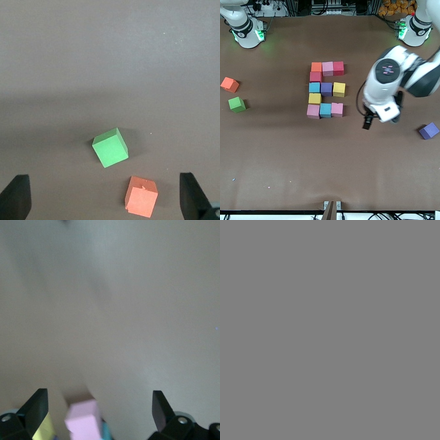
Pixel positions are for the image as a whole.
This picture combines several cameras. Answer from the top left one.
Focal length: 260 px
1. Would the hand remain short of the green matte cube at (110, 148) following a 90 centimetres forward move along its axis?
no
